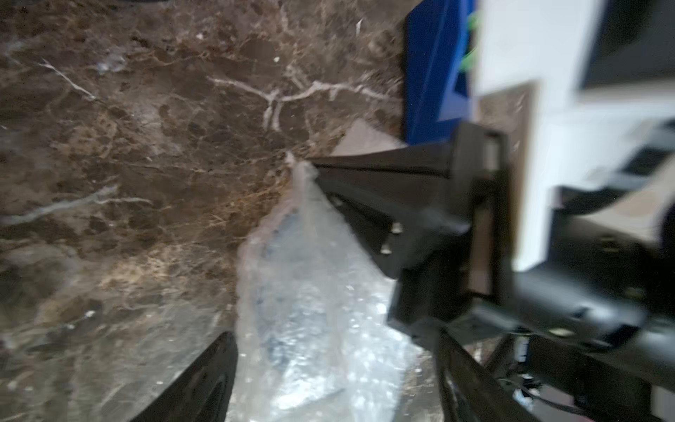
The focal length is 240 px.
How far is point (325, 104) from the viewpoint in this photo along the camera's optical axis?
0.708 feet

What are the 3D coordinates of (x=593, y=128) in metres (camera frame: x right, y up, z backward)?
(0.072, 0.021, -0.065)

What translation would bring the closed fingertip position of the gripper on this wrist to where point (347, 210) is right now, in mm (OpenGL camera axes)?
(8, 50, -47)

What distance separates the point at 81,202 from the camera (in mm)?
133

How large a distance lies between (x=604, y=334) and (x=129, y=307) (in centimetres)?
24.0

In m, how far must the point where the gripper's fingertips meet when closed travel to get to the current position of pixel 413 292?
0.048

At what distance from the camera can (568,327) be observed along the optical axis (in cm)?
9.8

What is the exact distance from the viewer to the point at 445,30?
225mm

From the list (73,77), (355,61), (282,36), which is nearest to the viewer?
(73,77)

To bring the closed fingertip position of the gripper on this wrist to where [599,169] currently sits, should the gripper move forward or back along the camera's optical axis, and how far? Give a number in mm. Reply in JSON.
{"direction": "back", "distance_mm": 22}

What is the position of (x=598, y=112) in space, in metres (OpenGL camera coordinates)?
(0.058, 0.020, -0.051)

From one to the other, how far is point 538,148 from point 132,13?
222 mm

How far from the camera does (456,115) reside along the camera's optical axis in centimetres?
23.7

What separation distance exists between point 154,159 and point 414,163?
0.519ft

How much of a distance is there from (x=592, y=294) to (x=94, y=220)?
0.245 m

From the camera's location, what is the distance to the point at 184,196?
0.159 metres

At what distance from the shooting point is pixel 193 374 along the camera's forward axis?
7.1 cm

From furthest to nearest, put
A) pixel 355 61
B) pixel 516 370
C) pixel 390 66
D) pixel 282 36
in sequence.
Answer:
pixel 516 370 > pixel 390 66 > pixel 355 61 > pixel 282 36

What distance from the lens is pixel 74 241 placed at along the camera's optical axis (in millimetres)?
132

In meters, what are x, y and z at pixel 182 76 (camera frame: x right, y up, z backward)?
(-0.103, 0.085, -0.160)

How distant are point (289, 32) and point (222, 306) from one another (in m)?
0.211

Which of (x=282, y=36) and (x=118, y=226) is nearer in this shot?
(x=118, y=226)

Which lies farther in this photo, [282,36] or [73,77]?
[282,36]

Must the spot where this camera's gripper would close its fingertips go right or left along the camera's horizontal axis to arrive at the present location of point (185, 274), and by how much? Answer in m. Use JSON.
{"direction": "left", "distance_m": 0.100}

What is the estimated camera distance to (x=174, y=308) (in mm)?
155

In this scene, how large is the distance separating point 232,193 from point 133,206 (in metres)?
0.058
